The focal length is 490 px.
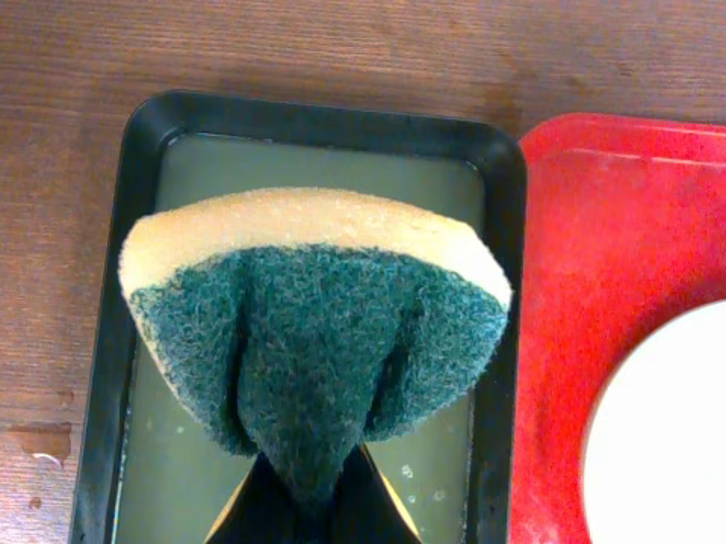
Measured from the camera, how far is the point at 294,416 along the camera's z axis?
0.240ft

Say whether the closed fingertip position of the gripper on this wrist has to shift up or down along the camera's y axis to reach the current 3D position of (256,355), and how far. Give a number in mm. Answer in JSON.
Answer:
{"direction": "up", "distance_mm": 22}

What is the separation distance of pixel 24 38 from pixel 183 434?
0.237 m

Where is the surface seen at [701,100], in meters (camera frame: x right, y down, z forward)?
(0.194, -0.099, 0.299)

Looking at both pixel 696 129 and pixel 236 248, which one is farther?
pixel 696 129

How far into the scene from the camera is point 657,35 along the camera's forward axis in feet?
0.987

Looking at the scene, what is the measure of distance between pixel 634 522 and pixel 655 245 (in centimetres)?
14.5

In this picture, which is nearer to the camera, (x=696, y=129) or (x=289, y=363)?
(x=289, y=363)

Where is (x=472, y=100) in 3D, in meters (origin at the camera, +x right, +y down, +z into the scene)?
(0.061, -0.097, 0.283)

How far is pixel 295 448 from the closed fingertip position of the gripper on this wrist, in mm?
21

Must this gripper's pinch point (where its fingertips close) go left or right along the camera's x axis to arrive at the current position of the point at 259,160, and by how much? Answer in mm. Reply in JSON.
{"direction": "left", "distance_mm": 46}

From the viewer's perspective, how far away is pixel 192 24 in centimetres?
27.0

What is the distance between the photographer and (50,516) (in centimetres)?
23.3

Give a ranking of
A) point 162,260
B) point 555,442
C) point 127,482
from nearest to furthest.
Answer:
point 162,260 → point 127,482 → point 555,442

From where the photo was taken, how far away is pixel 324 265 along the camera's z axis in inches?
2.49

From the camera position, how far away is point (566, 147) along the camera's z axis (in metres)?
0.278

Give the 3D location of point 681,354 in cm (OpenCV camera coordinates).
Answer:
(16.6, 4.3, 27.1)

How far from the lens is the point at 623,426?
10.38 inches

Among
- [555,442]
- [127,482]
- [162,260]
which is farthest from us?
[555,442]

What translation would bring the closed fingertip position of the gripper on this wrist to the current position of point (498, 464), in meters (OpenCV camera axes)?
(0.072, 0.056, 0.139)

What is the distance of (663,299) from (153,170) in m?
0.279

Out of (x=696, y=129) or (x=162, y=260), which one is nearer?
(x=162, y=260)

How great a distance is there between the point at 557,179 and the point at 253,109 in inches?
6.59

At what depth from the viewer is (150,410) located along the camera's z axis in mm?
239

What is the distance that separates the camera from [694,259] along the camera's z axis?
0.927ft

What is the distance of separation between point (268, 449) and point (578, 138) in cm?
26.0

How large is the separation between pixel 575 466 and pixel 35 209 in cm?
31.6
